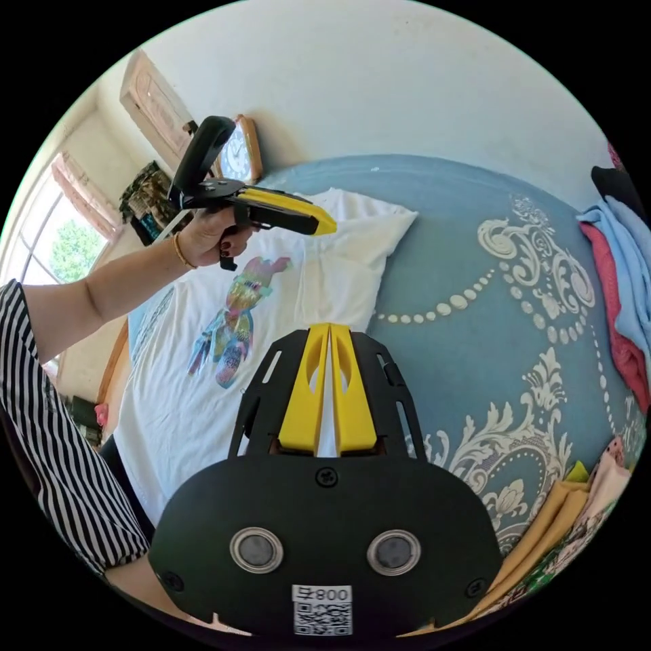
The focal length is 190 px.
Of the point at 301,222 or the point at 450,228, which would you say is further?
the point at 450,228

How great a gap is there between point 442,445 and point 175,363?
447 millimetres

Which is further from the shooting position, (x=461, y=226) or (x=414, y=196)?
(x=414, y=196)

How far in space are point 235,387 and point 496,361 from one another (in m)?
0.31

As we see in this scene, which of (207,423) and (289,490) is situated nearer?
(289,490)

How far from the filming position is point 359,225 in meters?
0.28

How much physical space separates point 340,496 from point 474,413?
0.536ft

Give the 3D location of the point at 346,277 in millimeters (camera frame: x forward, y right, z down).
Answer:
(249, 24, -75)

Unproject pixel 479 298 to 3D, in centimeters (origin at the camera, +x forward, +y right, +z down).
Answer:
(17.6, 17.3, -4.0)

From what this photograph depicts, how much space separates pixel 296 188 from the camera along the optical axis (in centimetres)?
45.1

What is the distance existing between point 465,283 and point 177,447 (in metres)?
0.48

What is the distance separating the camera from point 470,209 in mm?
231

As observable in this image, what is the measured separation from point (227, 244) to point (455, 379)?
0.929ft

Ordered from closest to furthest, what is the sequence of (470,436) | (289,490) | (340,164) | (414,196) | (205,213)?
(289,490) < (470,436) < (205,213) < (414,196) < (340,164)

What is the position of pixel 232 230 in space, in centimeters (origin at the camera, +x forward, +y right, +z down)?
(18.6, -11.1, -11.7)

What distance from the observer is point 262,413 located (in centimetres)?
6.7

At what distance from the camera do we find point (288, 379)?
0.08 metres

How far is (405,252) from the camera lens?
0.774 ft

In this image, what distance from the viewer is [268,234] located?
0.37 meters

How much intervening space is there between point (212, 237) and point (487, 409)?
12.85 inches

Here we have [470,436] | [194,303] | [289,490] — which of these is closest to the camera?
[289,490]

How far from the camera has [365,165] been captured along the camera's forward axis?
15.67 inches

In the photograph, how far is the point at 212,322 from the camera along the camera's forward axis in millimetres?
312
